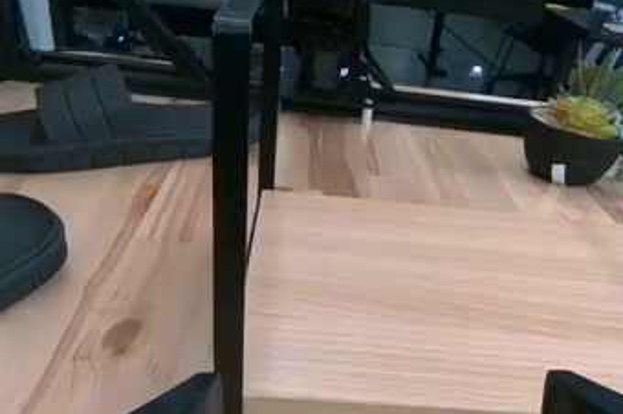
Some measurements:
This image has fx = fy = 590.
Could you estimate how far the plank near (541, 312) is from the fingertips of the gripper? 22.9 cm
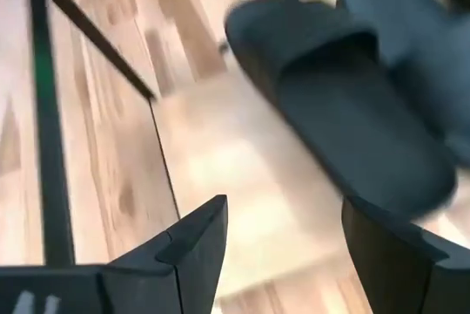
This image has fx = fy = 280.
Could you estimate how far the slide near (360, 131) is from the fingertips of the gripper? 13.5 cm
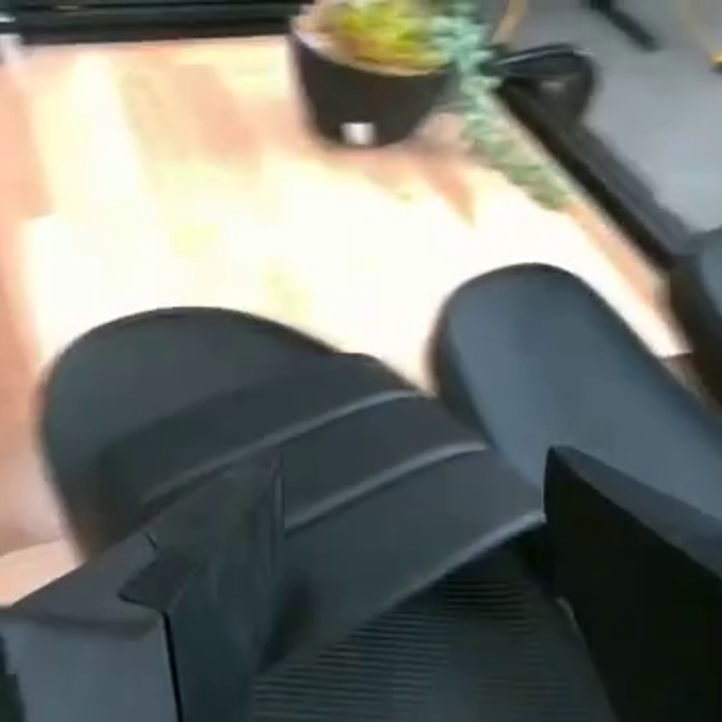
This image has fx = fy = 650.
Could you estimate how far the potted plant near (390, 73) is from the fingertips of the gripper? 29.9 cm
